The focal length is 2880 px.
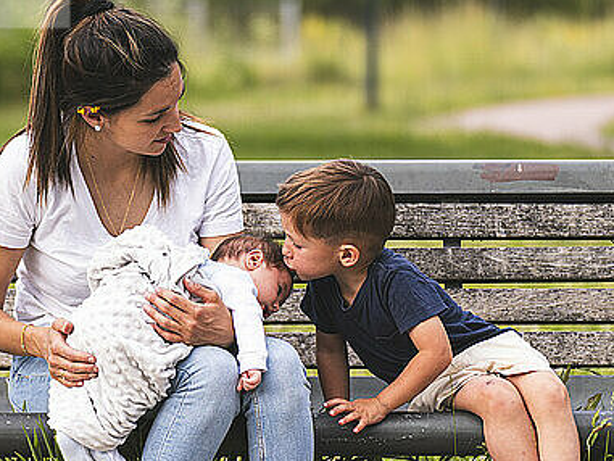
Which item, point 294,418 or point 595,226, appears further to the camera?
point 595,226

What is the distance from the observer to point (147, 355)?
555 centimetres

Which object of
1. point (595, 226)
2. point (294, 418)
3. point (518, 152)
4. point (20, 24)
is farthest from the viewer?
point (20, 24)

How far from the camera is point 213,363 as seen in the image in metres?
5.59

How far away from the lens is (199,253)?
596 cm

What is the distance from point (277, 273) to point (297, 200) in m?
0.22

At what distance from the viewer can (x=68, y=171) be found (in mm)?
6380

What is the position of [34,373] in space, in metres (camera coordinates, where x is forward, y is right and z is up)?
(6.17, -0.58, -0.31)

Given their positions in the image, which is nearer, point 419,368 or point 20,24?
point 419,368

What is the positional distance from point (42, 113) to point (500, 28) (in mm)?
50953

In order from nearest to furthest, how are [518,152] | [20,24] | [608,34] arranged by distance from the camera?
[518,152], [20,24], [608,34]

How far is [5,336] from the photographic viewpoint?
19.9 feet

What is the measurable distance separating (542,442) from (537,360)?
0.39 metres

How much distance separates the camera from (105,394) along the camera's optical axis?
556 cm

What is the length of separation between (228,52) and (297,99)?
7.59 metres

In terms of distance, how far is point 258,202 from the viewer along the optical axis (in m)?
7.11

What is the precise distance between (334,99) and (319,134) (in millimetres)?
13446

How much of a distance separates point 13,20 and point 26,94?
119 feet

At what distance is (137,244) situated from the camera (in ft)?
19.4

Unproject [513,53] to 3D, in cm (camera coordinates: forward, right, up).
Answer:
(5409, 387, 331)

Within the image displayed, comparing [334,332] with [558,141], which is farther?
[558,141]

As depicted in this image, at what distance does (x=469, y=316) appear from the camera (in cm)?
646

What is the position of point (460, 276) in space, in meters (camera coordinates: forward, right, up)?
(6.96, 0.37, -0.11)
